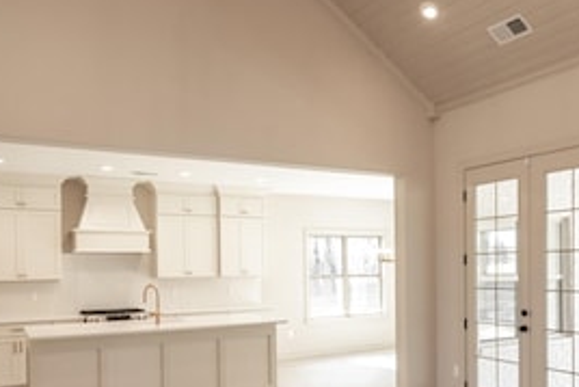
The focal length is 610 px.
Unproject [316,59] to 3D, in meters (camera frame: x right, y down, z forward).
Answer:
(0.28, -1.19, 5.71)

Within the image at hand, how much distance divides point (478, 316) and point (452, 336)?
0.39 metres

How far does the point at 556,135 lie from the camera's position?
4867mm

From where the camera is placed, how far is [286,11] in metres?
5.63

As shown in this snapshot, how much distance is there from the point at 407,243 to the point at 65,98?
3.32 meters

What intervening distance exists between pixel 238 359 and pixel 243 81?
301cm

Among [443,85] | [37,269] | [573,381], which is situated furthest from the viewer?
[37,269]

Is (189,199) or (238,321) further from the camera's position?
(189,199)

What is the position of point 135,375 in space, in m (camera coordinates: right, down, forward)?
(-1.50, 1.81, 6.06)

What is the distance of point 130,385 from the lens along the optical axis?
6017 mm

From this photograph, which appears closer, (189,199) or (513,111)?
(513,111)

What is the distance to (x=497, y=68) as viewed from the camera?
5.26 metres

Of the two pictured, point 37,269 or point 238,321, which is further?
point 37,269

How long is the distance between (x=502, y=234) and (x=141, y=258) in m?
5.42

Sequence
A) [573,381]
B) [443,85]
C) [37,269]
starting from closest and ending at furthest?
[573,381]
[443,85]
[37,269]

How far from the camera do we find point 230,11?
5.37 m

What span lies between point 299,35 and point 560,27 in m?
2.22

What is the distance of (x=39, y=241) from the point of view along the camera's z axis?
26.5ft

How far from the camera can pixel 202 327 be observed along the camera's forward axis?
6423 millimetres

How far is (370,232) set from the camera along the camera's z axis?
36.6 ft

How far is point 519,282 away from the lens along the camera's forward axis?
5129 millimetres

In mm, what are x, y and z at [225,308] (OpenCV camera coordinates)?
(-958, 1814, 9530)

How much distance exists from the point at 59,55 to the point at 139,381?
3.16m
